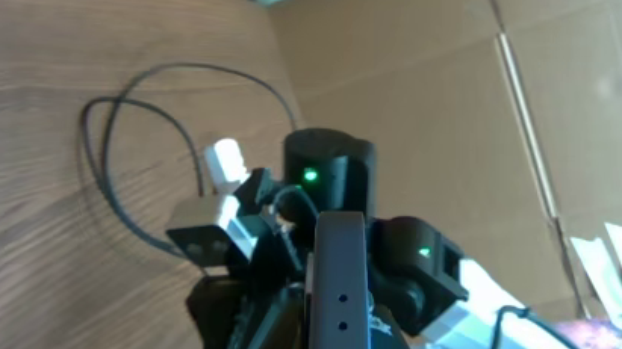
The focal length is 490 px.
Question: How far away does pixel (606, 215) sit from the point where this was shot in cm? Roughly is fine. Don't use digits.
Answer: eighty-nine centimetres

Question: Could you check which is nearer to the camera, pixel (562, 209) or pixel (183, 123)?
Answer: pixel (183, 123)

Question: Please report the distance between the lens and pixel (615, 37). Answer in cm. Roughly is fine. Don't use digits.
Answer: eighty-three centimetres

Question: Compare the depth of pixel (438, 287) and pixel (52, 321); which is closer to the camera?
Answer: pixel (438, 287)

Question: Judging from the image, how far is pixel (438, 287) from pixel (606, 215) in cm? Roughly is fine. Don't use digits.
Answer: seventy-one centimetres

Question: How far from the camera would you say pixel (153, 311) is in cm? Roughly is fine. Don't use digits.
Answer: fifty-four centimetres

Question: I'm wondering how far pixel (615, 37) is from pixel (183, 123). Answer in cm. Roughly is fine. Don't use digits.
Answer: seventy-five centimetres

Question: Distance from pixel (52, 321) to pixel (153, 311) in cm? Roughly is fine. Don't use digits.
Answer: twelve centimetres

